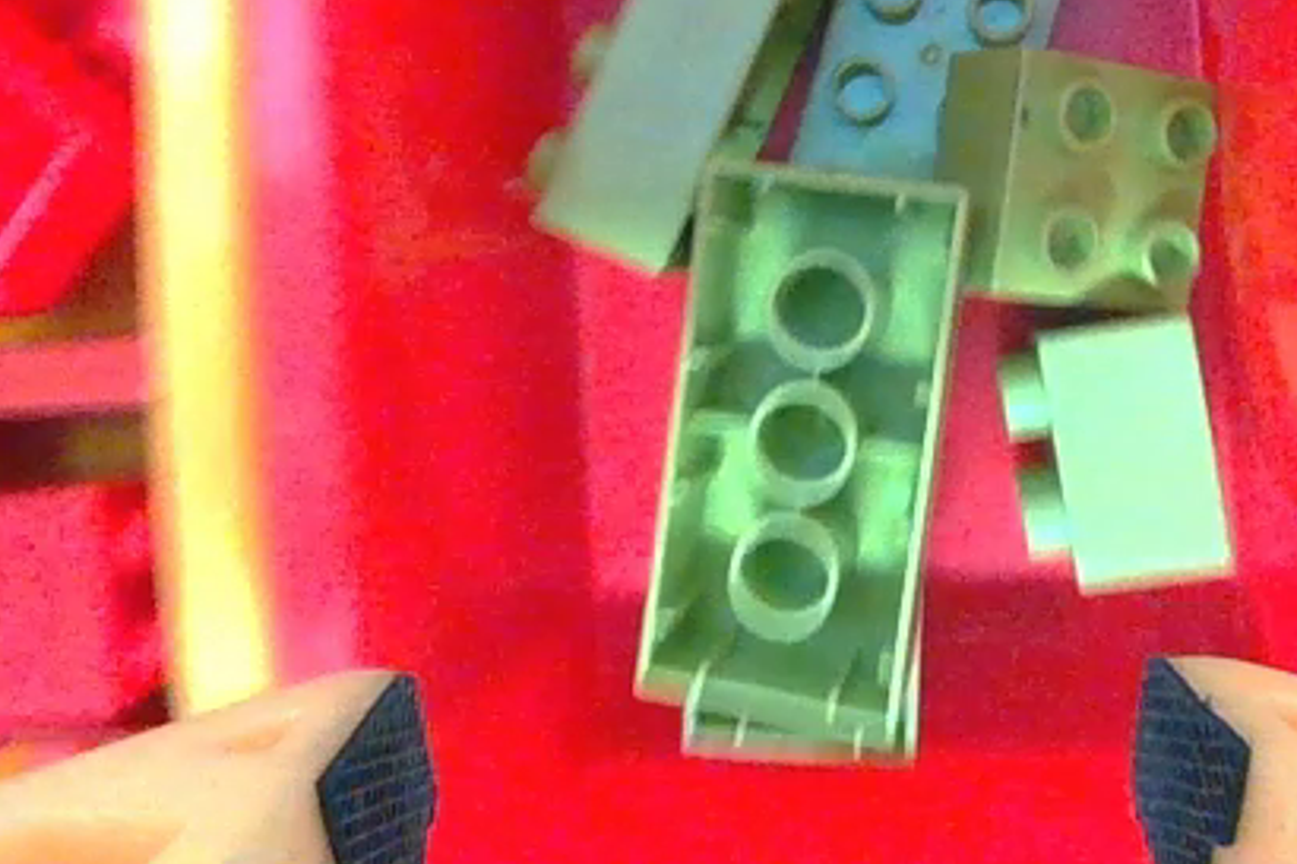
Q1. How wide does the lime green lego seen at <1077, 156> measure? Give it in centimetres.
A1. 3.5cm

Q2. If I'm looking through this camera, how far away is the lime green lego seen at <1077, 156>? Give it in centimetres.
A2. 15.8cm

